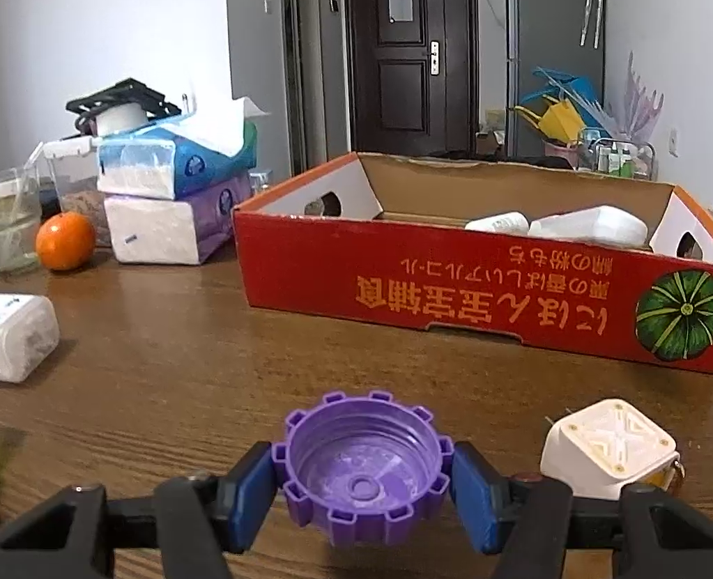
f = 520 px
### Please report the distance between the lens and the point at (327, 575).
16.8 cm

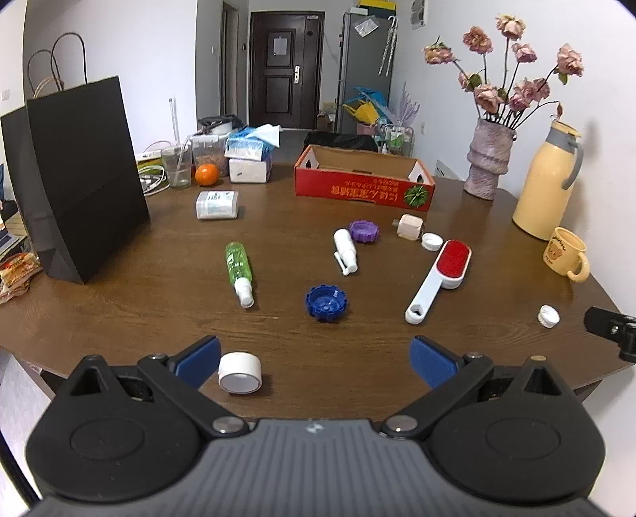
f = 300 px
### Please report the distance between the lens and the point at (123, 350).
31.9 cm

